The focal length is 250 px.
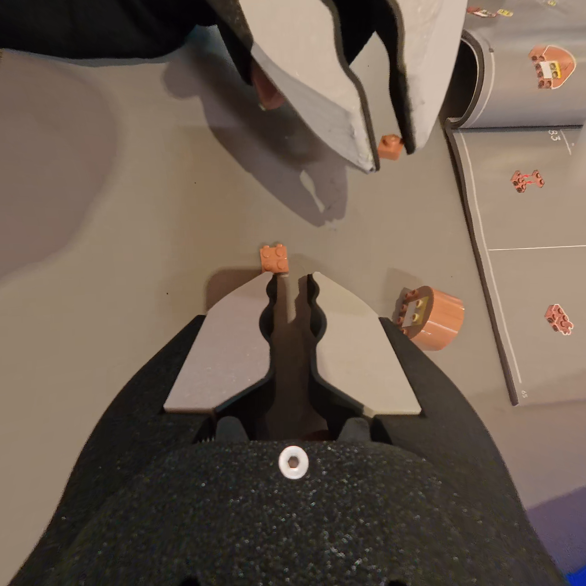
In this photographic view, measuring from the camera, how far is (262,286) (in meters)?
0.113

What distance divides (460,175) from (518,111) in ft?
0.153

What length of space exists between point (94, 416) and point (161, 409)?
103mm

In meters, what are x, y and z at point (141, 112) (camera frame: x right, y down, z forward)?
(-0.104, -0.125, 0.170)

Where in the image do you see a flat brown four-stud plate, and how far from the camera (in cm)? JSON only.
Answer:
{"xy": [274, 259], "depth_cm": 14.7}

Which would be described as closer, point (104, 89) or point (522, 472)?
point (522, 472)

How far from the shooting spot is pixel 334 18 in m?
0.071

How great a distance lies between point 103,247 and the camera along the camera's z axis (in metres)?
0.148

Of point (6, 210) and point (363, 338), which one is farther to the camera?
point (6, 210)

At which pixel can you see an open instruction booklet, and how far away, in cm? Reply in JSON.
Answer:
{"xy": [539, 253], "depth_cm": 16.2}

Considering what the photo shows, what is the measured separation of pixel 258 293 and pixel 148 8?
0.677 ft

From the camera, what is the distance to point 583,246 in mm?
164

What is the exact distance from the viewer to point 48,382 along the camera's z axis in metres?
0.131

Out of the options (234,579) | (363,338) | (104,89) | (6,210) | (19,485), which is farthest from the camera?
(104,89)

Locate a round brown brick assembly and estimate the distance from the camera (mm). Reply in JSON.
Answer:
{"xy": [437, 320], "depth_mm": 119}

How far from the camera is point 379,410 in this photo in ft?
0.208

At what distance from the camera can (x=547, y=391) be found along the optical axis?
0.468ft

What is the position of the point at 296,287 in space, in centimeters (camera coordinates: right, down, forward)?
(0.2, -0.4, 15.0)

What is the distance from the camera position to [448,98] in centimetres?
18.8

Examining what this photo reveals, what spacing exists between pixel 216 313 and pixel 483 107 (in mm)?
204
